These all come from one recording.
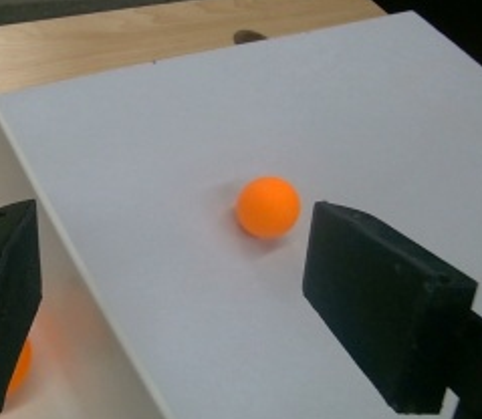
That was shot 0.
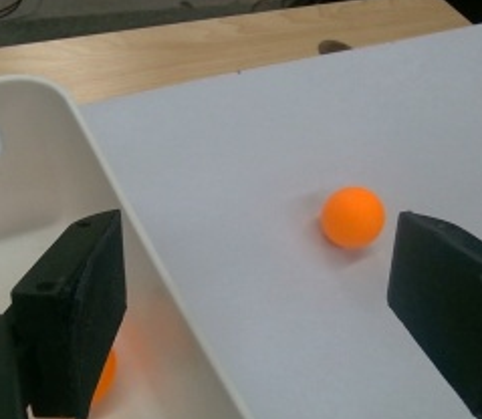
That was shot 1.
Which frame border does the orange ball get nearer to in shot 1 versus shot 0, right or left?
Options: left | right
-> right
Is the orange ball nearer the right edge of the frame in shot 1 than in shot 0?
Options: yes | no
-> yes
